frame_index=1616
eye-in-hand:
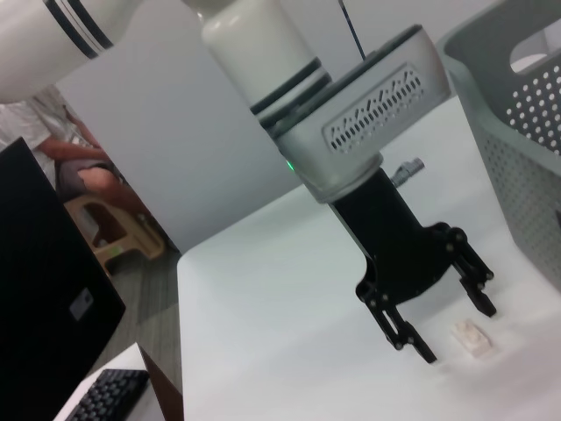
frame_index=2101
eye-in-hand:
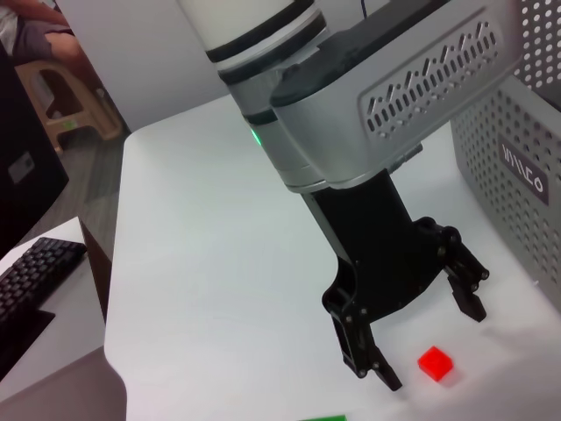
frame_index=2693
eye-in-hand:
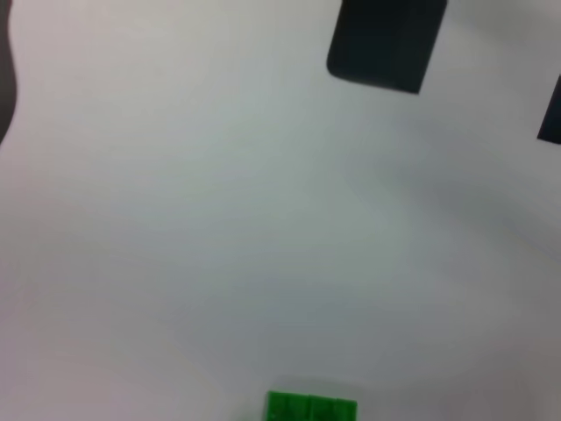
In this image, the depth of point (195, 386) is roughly 19 cm.
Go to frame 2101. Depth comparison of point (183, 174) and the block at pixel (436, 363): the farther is point (183, 174).
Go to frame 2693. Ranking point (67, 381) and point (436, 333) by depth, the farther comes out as point (436, 333).
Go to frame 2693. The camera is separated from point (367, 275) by 22 cm.
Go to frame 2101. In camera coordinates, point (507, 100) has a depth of 30 cm.
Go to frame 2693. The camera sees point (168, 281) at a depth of 21 cm.
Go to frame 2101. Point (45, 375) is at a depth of 75 cm.
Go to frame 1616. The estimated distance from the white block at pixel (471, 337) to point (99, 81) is 56 cm.
